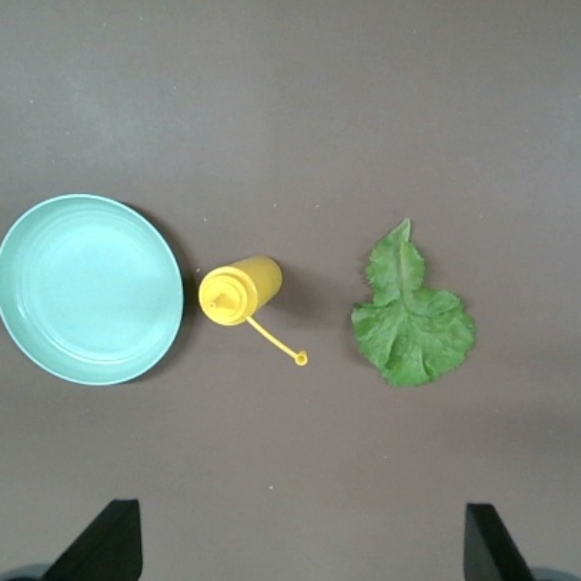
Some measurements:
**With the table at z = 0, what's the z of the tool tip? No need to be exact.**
To bring its tips level with the table, the hand must descend 422 millimeters.

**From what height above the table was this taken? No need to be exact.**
The lens's height over the table is 571 millimeters.

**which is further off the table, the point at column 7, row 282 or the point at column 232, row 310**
The one that's higher is the point at column 232, row 310.

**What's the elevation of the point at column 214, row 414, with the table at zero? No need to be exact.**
Measured up from the table, the point at column 214, row 414 is at 0 millimeters.

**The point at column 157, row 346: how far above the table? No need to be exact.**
Measured up from the table, the point at column 157, row 346 is at 19 millimeters.

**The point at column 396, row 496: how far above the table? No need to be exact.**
The point at column 396, row 496 is 0 millimeters above the table.

